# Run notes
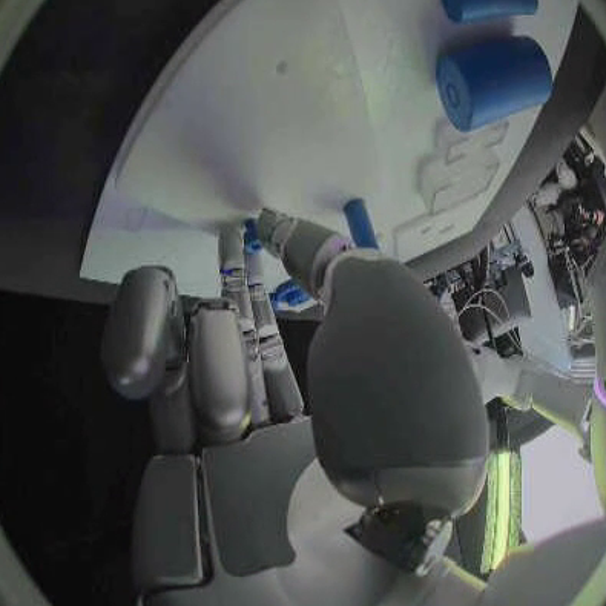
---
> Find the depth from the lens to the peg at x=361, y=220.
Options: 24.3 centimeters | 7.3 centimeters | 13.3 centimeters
13.3 centimeters
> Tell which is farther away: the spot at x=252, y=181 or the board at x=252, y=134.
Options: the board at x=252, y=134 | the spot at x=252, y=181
the spot at x=252, y=181
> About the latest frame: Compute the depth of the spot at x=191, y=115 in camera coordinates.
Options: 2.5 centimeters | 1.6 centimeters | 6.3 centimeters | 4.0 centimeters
6.3 centimeters
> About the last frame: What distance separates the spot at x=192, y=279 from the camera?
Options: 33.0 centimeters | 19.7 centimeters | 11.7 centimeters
19.7 centimeters
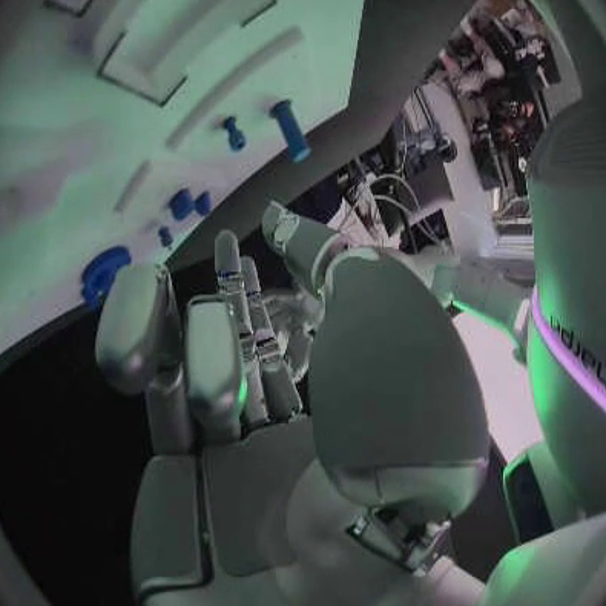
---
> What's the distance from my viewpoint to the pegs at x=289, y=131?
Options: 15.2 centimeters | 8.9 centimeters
15.2 centimeters
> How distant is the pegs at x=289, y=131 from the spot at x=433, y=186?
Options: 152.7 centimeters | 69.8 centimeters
152.7 centimeters
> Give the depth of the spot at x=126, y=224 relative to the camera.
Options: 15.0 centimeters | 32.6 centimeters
15.0 centimeters
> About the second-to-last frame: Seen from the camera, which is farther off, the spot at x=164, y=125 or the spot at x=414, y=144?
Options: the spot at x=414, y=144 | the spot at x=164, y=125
the spot at x=414, y=144
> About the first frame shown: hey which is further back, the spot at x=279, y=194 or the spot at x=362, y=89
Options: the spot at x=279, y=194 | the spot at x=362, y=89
the spot at x=279, y=194
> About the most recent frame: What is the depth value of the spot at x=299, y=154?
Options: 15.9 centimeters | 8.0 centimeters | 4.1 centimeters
15.9 centimeters
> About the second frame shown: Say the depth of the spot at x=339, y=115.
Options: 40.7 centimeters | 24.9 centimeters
24.9 centimeters
